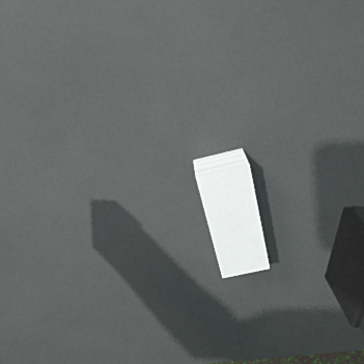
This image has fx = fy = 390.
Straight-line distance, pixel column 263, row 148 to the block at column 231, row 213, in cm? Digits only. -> 2.7
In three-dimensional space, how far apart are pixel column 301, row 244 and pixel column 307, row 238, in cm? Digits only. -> 0.3
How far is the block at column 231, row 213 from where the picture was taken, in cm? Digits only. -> 14.4
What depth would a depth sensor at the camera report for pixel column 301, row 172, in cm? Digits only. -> 15.3
